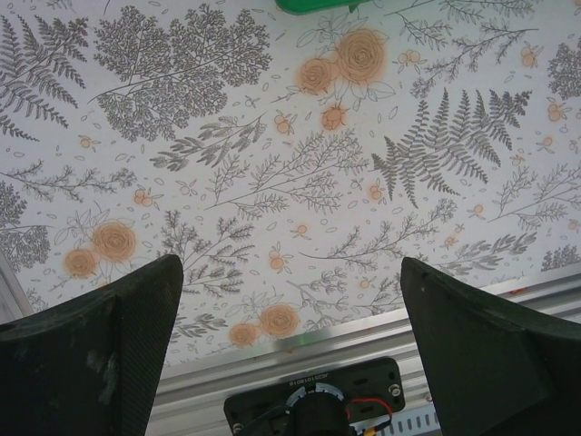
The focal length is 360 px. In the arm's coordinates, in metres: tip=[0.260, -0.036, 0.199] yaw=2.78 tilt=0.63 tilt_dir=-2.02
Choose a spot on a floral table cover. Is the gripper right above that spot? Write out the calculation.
Floral table cover: pixel (291, 153)
Spot straight below the gripper: (278, 190)
Offset right in the image ~ 0.013 m
Offset up in the image ~ 0.034 m
Image right, in the arm's axes = (cos(yaw), sin(yaw)) = (cos(2.78), sin(2.78)) = (-0.935, 0.354)
Image up, in the arm's axes = (-sin(yaw), cos(yaw)) = (-0.354, -0.935)
Move = offset right * image right + offset up * image up = 0.013 * (-0.935, 0.354) + 0.034 * (-0.354, -0.935) = (-0.024, -0.027) m
New position = tip + move = (0.260, -0.036) + (-0.024, -0.027) = (0.236, -0.063) m
Distance to move = sqrt((-0.024)**2 + (-0.027)**2) = 0.036 m
Lined up (within 0.02 m)? 0.036 >= 0.02, so no
